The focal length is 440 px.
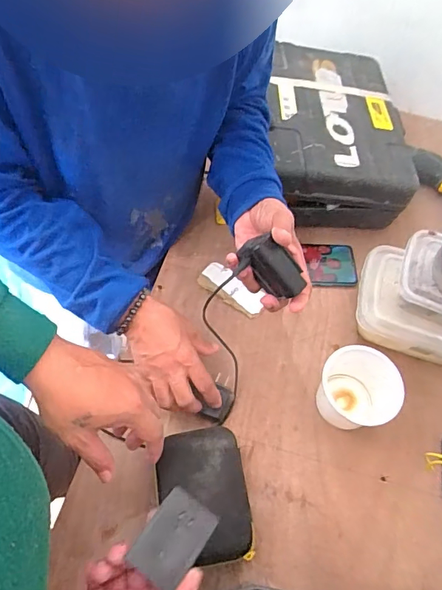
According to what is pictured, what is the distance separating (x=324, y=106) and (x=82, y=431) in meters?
0.592

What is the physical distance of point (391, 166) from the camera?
654mm

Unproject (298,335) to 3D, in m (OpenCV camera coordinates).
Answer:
(0.113, 0.059, 0.641)

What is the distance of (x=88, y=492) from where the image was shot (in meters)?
0.523

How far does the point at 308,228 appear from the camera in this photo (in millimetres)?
726

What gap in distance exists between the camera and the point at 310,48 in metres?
0.768

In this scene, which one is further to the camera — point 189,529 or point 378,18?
point 378,18

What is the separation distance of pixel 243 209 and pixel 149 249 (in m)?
0.194

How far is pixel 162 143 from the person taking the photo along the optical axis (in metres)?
0.541

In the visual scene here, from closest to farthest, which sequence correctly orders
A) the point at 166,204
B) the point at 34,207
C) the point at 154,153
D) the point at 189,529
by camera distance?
the point at 189,529, the point at 34,207, the point at 154,153, the point at 166,204

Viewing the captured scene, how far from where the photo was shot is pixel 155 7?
19.89 inches

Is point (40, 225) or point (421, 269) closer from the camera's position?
point (40, 225)

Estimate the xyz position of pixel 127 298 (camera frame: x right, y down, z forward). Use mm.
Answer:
(-107, 5, 505)

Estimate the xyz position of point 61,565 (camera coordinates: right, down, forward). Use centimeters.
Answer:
(-17.8, 30.0, 49.0)

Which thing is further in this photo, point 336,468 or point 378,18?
point 378,18

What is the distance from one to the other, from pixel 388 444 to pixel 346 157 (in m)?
0.406

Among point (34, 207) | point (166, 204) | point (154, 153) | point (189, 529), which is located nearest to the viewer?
point (189, 529)

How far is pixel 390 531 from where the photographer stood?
525mm

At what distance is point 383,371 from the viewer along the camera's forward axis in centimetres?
52.7

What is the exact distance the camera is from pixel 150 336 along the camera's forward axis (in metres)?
0.515

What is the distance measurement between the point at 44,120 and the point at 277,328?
1.310ft

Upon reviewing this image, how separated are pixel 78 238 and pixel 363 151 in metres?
0.439

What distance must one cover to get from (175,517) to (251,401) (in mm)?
217
